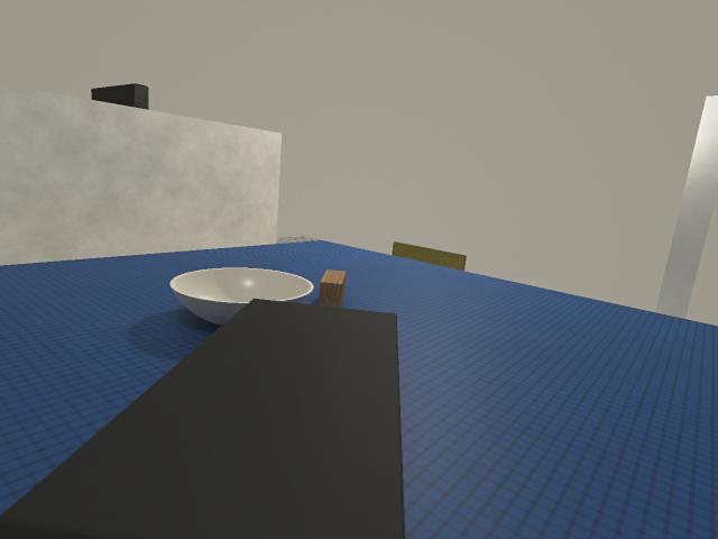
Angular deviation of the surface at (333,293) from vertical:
0 deg
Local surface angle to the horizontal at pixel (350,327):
0 deg
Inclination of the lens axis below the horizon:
12 deg
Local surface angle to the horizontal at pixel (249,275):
60 deg
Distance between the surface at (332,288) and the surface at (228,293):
115 millimeters
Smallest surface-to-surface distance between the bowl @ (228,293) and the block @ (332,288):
18 millimeters
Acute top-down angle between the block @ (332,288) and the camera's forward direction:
1 deg
